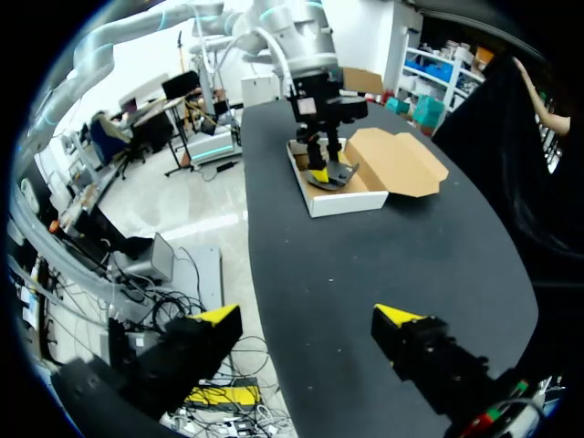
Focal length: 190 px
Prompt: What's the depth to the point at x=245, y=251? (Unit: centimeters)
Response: 112.9 cm

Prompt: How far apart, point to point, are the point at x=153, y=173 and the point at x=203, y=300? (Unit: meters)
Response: 1.856 m

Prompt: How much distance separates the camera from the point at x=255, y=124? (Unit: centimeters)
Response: 55.5 cm

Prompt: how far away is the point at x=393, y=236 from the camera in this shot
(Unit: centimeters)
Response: 30.9 cm

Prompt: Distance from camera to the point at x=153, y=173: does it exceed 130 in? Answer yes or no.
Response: no

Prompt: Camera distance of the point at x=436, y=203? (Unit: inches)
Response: 14.5 in

